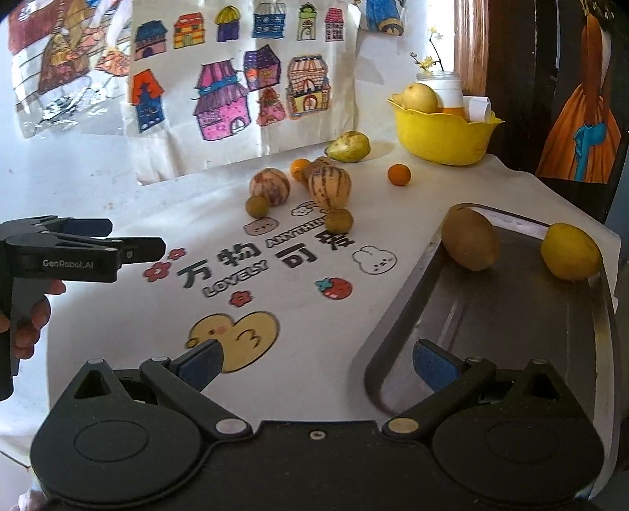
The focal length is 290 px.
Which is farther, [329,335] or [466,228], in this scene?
[466,228]

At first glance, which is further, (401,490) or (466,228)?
(466,228)

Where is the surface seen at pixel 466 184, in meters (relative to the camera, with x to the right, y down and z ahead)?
(0.227, -0.133, 0.396)

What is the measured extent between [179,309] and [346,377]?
15.0cm

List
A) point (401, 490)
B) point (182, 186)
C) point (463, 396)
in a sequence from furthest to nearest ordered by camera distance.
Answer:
point (182, 186)
point (463, 396)
point (401, 490)

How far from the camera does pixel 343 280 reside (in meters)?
0.25

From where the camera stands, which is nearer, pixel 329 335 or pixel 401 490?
pixel 401 490

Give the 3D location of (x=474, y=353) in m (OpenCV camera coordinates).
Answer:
(0.114, 0.060, 0.187)

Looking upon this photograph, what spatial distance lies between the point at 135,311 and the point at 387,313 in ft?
0.71

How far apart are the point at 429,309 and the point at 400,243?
91 mm

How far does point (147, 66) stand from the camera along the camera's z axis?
0.800 feet

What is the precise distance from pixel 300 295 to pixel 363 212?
0.15 meters

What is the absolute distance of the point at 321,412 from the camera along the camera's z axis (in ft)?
0.54

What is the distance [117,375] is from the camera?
7.2cm

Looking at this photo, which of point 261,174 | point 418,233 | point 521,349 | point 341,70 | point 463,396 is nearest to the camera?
point 463,396

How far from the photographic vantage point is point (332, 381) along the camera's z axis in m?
0.18

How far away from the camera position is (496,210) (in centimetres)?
31.3

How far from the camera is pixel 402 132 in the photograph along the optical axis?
45.6cm

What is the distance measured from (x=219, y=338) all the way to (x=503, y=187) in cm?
45.8

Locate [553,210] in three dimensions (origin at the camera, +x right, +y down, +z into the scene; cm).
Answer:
(37.0, -9.6, 34.5)

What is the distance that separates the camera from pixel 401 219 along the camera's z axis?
1.064 ft

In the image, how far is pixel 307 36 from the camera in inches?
13.26

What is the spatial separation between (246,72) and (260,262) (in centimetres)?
26.9
